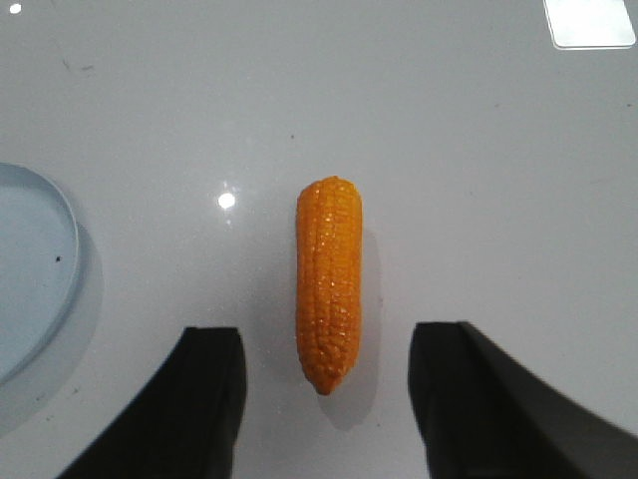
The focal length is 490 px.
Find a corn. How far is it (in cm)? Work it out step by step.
Location: (329, 205)
Endpoints: (326, 394), (330, 177)
Apparent size = sqrt((330 - 326)^2 + (394 - 177)^2) = 217 px
True size ≈ 13.5 cm
Depth = focal length * true size / apparent size = 490 * 13.5 / 217 = 30.5 cm
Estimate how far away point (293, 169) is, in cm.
37.4
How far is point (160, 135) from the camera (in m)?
0.395
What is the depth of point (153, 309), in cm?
33.1
